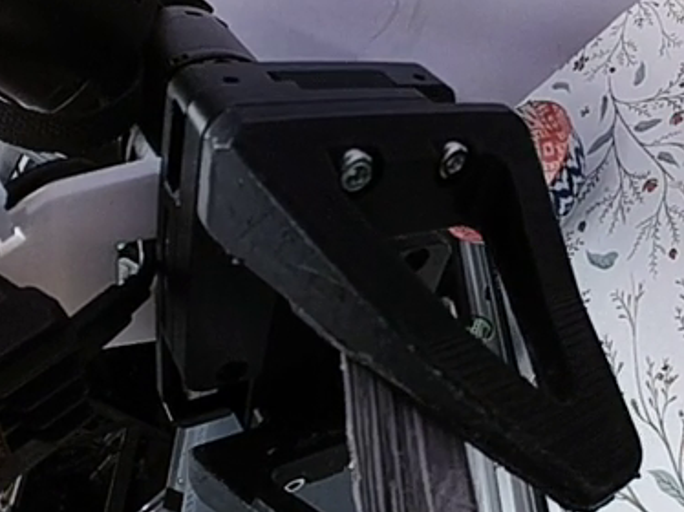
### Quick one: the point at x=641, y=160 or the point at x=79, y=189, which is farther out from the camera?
the point at x=641, y=160

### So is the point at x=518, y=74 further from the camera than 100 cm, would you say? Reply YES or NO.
NO

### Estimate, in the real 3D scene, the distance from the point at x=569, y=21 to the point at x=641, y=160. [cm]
24.6 cm

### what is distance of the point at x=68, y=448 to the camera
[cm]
333.6 cm

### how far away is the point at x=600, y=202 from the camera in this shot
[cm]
40.0 cm

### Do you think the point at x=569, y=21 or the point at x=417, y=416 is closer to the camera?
the point at x=417, y=416

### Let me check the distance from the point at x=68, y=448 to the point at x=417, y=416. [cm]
380.0 cm

